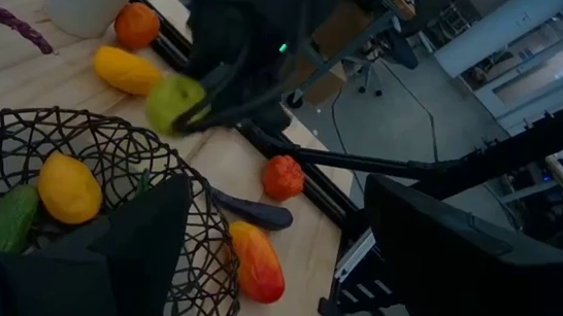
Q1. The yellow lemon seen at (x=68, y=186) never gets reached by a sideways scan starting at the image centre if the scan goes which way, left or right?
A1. right

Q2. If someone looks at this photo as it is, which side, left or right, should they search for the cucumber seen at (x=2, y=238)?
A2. left

